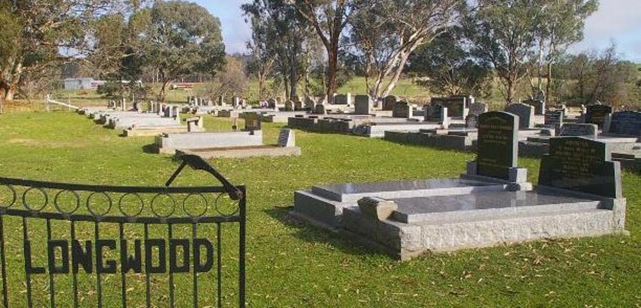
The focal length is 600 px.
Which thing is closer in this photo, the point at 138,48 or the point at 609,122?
the point at 609,122

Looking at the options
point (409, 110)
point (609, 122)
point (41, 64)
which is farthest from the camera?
point (41, 64)

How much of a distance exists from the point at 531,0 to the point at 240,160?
36.1 metres

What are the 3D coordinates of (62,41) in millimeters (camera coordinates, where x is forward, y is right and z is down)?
(37250, -15972, -6964)

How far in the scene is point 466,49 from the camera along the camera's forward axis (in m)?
50.3

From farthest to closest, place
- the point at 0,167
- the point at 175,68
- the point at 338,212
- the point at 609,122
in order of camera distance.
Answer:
the point at 175,68, the point at 609,122, the point at 0,167, the point at 338,212

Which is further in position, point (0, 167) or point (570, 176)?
point (0, 167)

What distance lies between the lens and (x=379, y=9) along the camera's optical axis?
141 ft

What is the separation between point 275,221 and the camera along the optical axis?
8062 mm

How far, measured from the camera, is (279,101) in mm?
49250

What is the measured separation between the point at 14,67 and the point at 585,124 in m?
34.1

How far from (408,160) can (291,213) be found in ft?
22.8

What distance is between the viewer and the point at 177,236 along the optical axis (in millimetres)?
7195

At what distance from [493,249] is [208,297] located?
3.29m

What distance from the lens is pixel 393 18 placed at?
42.5m

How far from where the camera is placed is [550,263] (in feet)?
20.4

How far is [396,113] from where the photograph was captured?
27781 mm

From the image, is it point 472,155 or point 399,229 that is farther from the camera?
point 472,155

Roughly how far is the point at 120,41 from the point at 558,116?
29.8 m

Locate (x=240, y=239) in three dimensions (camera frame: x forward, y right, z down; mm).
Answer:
(3455, -458, 491)

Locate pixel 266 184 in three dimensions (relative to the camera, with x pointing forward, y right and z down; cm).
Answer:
(1113, -99, 56)

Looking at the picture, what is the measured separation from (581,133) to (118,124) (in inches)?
703

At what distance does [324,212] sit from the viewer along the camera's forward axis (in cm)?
779
